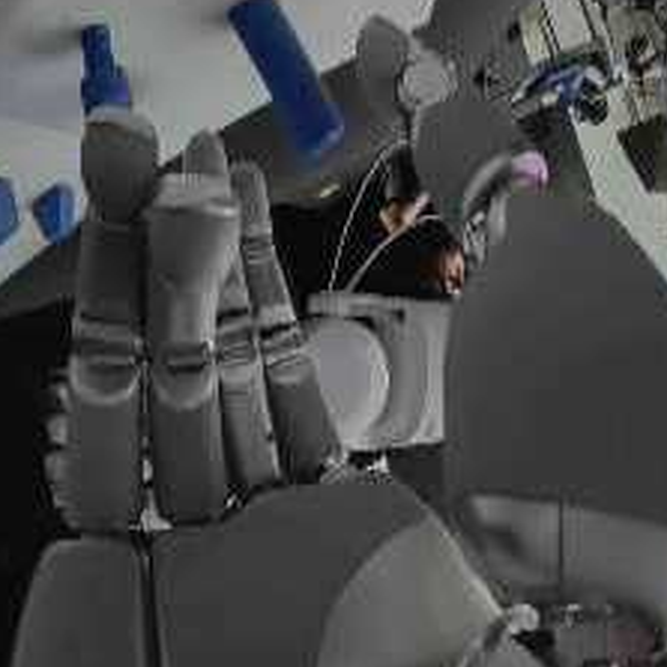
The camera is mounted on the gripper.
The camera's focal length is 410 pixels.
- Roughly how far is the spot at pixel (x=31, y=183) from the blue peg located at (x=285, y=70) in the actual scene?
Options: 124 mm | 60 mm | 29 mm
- 124 mm
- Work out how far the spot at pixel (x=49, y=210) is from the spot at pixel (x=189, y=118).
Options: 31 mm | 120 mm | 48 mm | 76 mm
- 76 mm
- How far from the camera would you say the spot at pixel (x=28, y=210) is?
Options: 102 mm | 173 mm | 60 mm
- 173 mm
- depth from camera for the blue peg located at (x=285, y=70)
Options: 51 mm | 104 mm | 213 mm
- 104 mm
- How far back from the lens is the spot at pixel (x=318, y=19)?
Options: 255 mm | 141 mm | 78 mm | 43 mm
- 141 mm
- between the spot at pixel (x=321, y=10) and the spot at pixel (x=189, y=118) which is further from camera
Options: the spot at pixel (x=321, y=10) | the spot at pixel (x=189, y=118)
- the spot at pixel (x=189, y=118)
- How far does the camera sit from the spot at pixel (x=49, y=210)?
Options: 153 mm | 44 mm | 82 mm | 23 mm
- 153 mm
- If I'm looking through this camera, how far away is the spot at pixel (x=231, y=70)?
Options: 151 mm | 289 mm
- 151 mm
